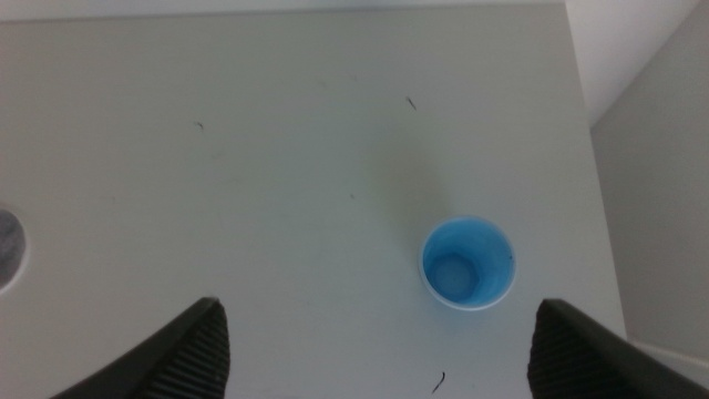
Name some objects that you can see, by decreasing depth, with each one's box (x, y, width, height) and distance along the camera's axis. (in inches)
- gray round object: [0, 209, 25, 80]; 17.5 in
- blue plastic cup: [420, 217, 95, 93]; 17.2 in

